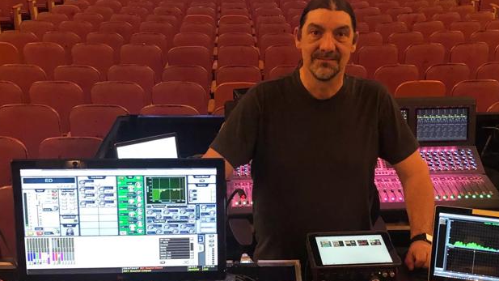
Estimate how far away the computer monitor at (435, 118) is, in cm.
280.3
